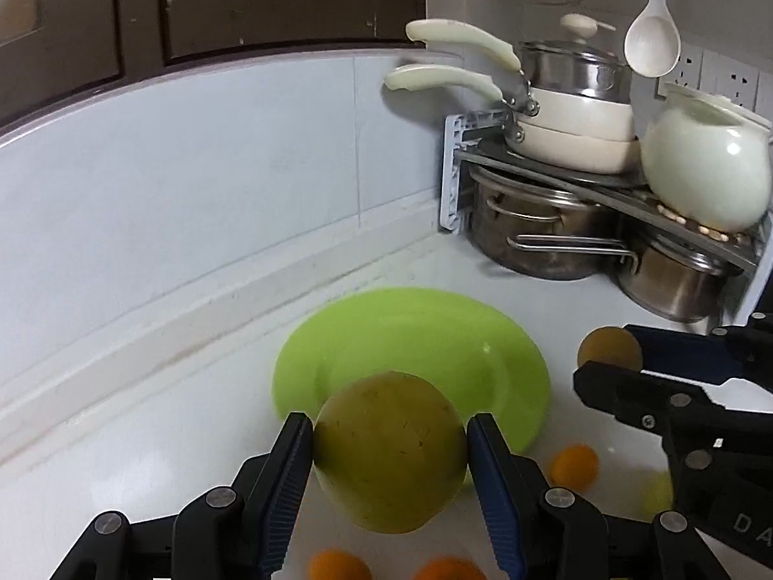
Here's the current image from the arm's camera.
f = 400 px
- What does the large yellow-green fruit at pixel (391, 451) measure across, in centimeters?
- about 4.4 cm
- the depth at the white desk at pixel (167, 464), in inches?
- about 10.1 in
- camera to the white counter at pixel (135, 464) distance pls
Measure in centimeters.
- about 25.3 cm
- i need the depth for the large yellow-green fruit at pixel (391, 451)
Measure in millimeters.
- about 102 mm
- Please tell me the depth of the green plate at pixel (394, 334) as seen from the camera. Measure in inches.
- about 14.6 in
